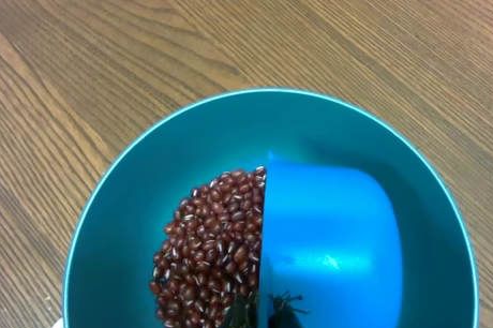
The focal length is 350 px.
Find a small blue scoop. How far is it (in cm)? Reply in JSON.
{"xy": [331, 252], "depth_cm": 10.7}
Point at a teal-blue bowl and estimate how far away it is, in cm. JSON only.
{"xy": [217, 137], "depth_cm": 18.3}
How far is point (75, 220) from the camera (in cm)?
24.5
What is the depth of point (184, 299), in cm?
18.3
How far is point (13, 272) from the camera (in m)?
0.234
